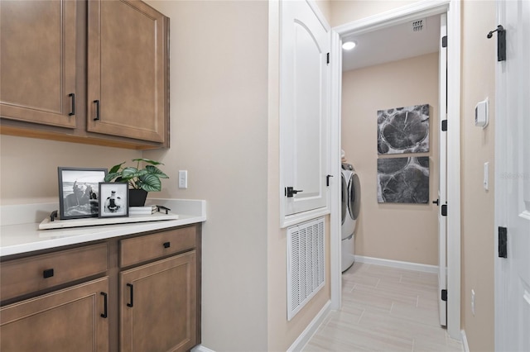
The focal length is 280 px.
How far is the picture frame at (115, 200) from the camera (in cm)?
149.2
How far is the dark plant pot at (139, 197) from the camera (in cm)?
163.5
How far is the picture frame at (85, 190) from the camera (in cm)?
144.7
